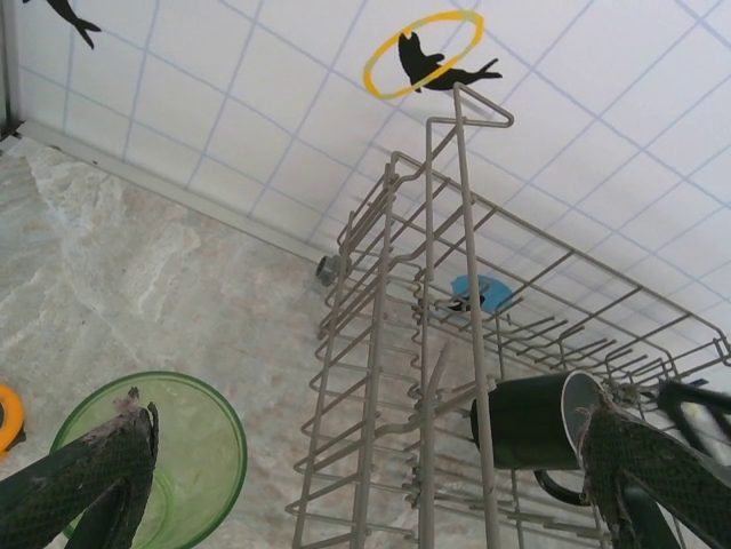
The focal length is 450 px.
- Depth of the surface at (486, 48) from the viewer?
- Roughly 0.367m
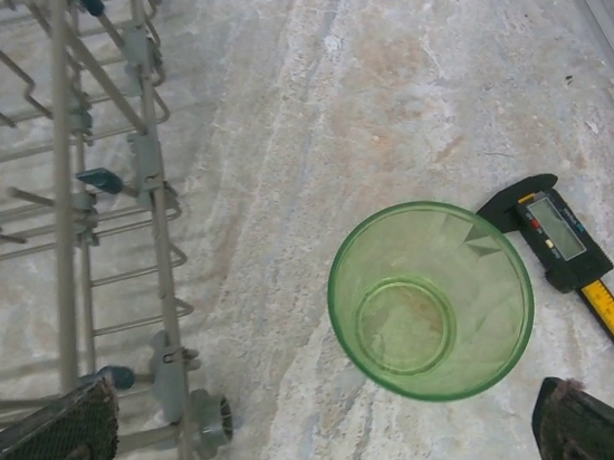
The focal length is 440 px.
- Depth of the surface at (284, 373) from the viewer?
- Roughly 0.256m
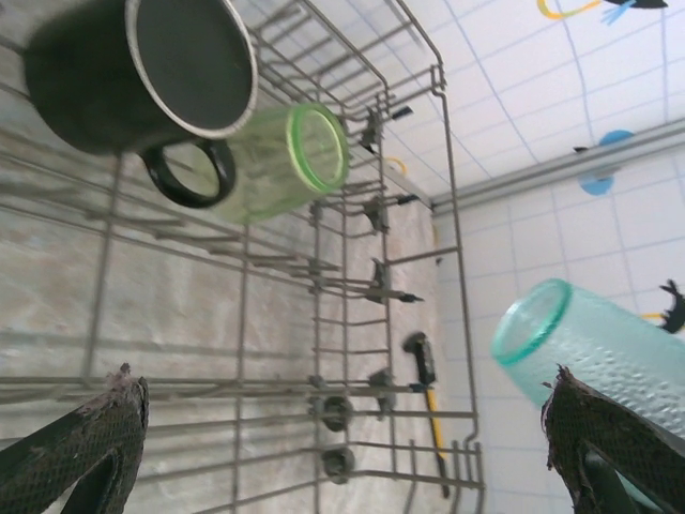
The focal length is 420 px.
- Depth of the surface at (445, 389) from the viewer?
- Roughly 0.673m
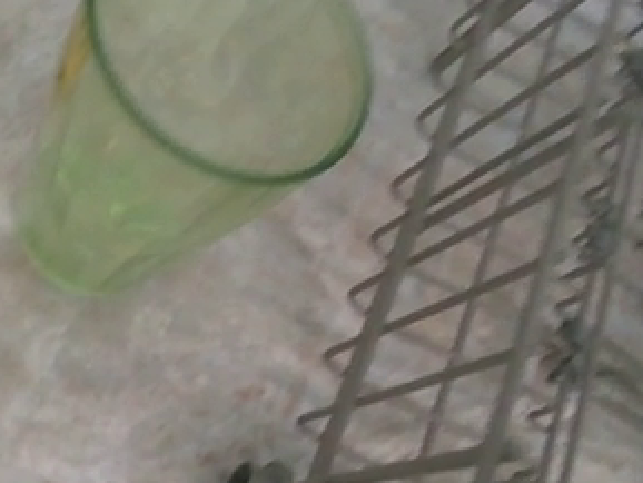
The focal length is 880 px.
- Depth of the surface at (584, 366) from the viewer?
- Roughly 0.416m
